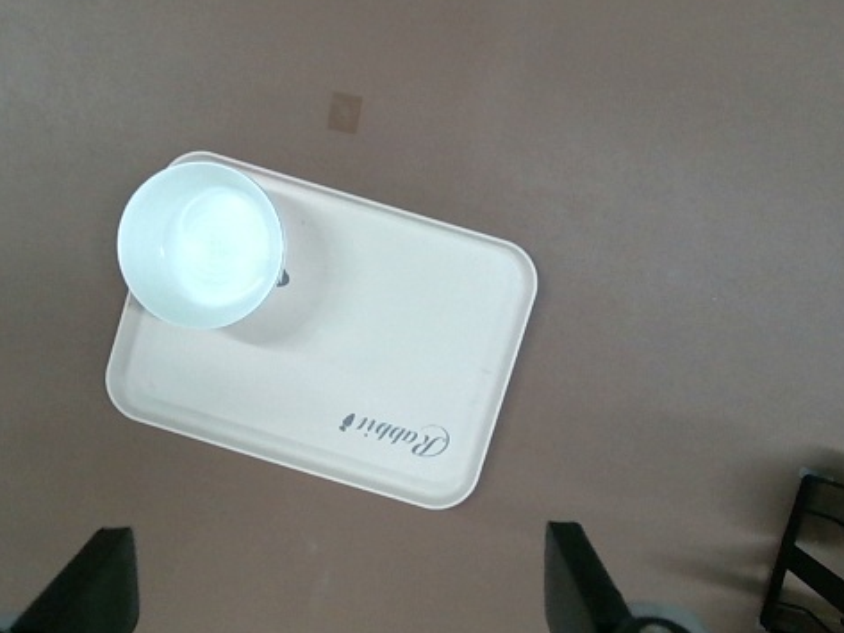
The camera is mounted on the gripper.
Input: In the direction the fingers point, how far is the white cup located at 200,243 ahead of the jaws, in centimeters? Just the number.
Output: 37.4
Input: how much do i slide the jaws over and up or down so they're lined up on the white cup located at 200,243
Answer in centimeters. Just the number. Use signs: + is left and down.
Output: [+13.4, -5.6]
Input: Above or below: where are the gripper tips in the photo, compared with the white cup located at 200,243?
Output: below
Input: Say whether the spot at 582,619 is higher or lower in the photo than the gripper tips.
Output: lower
